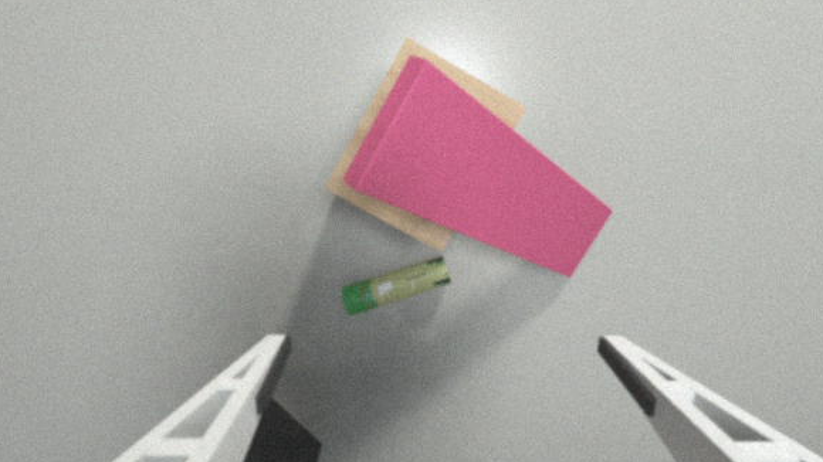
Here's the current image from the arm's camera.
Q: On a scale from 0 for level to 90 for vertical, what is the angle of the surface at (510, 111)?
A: Around 0°
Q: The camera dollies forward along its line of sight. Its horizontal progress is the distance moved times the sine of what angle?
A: Around 13°
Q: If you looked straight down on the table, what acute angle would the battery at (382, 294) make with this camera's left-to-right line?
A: Around 18°
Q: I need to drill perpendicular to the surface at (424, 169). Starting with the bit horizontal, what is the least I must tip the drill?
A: Around 53°
